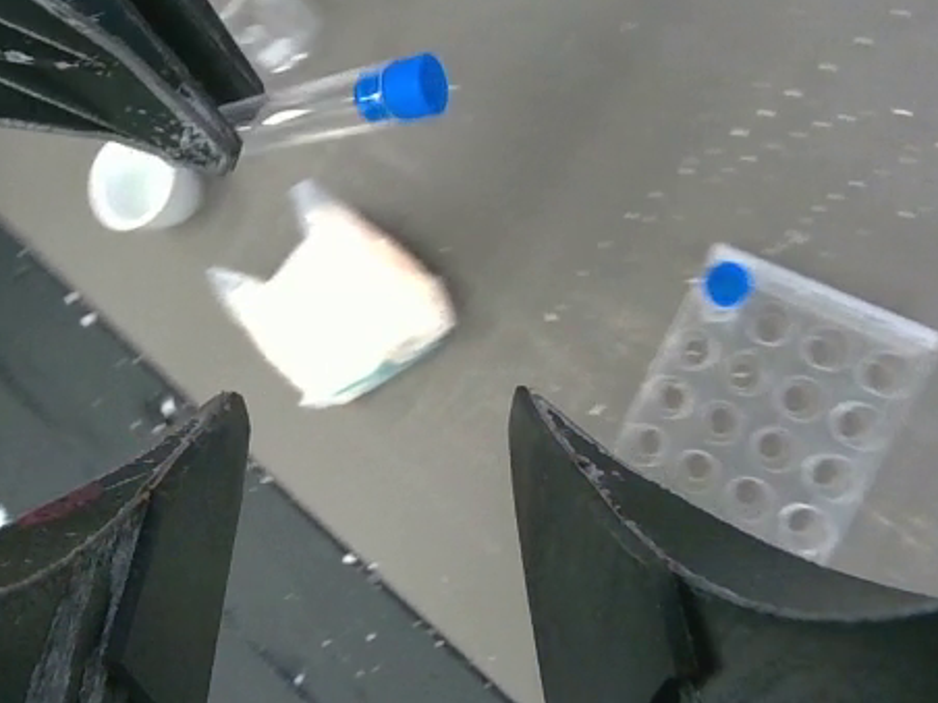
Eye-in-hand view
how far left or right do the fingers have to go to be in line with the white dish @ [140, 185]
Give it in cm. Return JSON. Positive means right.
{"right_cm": -11.8}
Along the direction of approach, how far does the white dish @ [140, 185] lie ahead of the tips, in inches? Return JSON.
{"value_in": 8.2}
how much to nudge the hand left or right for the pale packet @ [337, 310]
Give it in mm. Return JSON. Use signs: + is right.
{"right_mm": -21}
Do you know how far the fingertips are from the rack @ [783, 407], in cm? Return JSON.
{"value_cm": 21.0}
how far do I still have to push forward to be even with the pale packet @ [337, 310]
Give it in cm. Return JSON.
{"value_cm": 13.2}
